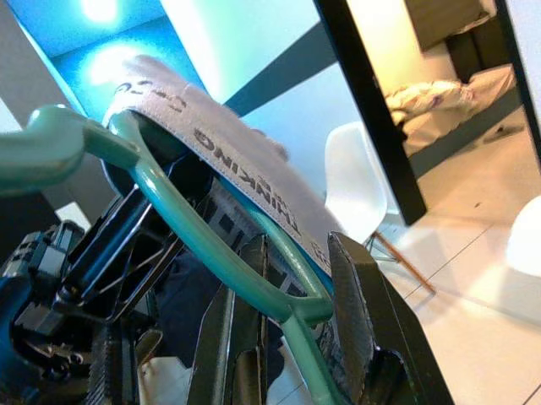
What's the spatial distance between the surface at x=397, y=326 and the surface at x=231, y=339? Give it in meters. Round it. Roughly 0.03 m in a straight line.
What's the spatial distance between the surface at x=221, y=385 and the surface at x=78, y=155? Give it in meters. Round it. Roughly 0.05 m in a straight line.
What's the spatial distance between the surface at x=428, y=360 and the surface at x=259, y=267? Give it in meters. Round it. Roughly 0.04 m in a straight line.
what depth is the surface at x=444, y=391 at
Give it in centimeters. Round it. It's roughly 7 cm from the lens.
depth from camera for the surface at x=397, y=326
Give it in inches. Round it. Looks like 3 in.
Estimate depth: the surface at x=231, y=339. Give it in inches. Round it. Close to 3 in.
